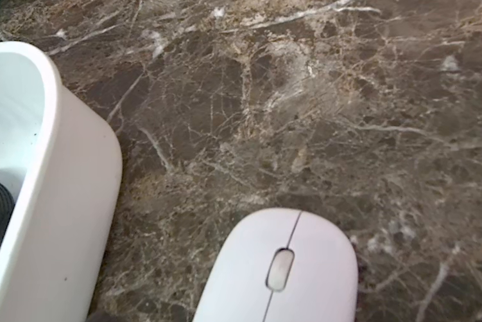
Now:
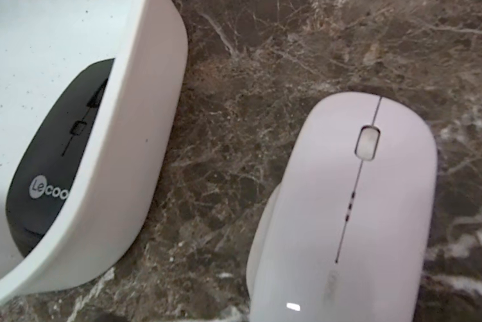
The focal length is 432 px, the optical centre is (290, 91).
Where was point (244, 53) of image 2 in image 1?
[179, 167]
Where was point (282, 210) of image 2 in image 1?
out of view
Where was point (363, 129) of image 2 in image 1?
[277, 253]
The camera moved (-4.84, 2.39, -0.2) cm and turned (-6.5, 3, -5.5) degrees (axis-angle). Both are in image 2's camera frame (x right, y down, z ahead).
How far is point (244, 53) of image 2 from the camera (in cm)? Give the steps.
Same point in image 1: (179, 167)
Lens distortion: small, but non-square pixels can throw off triangulation
Depth by eye ≈ 22.8 cm
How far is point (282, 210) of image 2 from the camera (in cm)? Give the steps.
Same point in image 1: out of view, so can't triangulate
Depth by eye ≈ 16.3 cm
